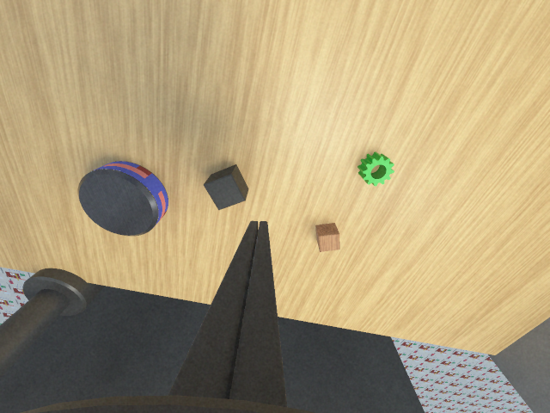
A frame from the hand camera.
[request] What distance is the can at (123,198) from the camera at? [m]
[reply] 0.23 m.
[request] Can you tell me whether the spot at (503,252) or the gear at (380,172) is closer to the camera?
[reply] The gear at (380,172).
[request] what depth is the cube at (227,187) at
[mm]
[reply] 228 mm.
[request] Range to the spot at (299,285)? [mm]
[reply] 347 mm.
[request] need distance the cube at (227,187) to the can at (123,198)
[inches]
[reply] 4 in.
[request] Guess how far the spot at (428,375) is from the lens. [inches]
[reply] 76 in.
